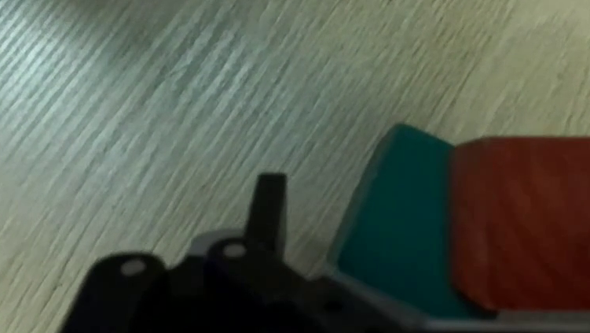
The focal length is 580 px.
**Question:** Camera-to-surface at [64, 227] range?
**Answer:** 0.238 m

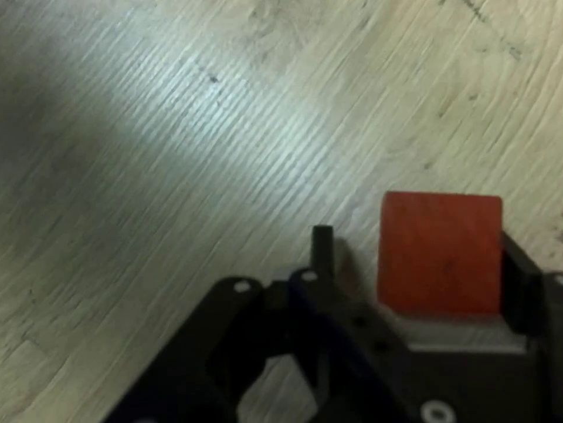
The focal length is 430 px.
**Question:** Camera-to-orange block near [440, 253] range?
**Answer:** 0.142 m

